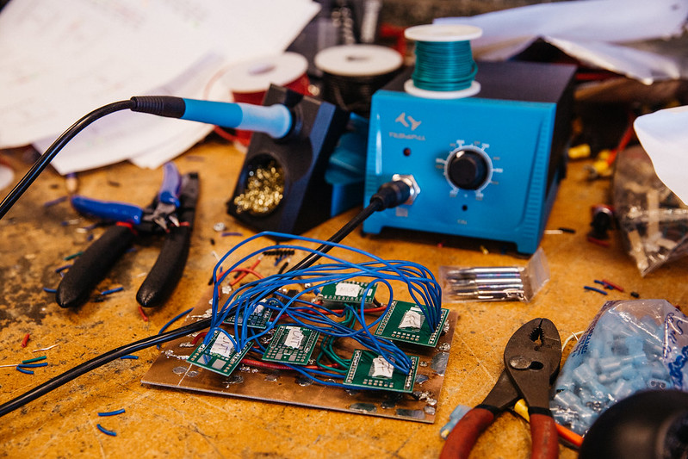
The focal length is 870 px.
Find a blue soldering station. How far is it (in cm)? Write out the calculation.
Location: (470, 143)
Edge pixels: (368, 145), (567, 143)
Size in pixels = √((567 − 368)² + (145 − 143)²) = 199 px
Actual size ≈ 13.2 cm
Depth = focal length × actual size ÷ size in pixels = 870 × 13.2 ÷ 199 = 57.7 cm
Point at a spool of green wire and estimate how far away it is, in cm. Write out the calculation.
Location: (443, 61)
Edge pixels: (443, 24), (443, 98)
Size in pixels = 98 − 24 = 74 px
Actual size ≈ 4.9 cm
Depth = focal length × actual size ÷ size in pixels = 870 × 4.9 ÷ 74 = 57.6 cm
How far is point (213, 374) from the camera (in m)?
0.499
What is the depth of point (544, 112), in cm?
55.5
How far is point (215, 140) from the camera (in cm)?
78.4
